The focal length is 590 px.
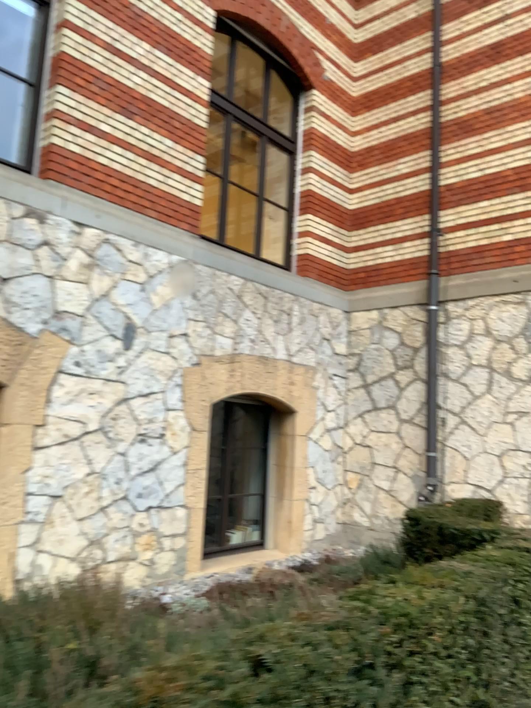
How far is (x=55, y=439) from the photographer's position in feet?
14.4

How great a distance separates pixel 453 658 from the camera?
2.16 metres

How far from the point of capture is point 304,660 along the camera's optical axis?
1580 mm

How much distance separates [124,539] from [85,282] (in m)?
2.09

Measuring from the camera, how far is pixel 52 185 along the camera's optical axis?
15.0 feet

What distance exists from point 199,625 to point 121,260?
2.96 m

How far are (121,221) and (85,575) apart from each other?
282cm

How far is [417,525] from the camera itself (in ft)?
13.2

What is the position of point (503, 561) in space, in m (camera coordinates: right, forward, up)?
(1.07, 2.66, -0.97)

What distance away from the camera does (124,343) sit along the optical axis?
4.88 meters

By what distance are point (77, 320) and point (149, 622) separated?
7.89 ft

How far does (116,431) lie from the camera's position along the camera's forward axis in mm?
4789

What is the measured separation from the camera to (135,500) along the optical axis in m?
4.89

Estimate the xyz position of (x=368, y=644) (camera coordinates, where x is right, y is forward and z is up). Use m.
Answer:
(0.31, 1.78, -0.89)

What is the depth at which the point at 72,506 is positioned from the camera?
175 inches

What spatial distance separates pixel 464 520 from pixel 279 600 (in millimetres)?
1399

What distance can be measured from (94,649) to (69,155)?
3684mm

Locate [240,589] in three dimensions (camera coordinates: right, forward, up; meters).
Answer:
(-0.16, 3.96, -1.62)
